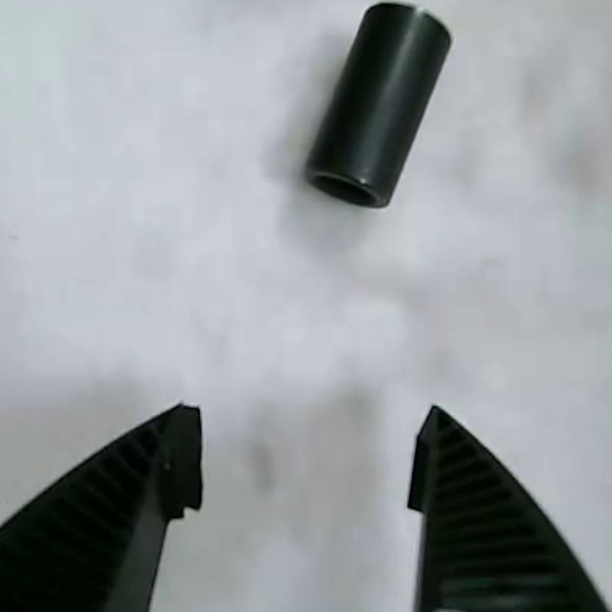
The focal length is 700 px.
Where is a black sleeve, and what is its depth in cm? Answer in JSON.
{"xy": [380, 106], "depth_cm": 12.9}
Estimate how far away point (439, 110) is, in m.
0.145
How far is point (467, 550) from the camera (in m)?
0.092
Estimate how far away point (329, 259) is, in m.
0.145
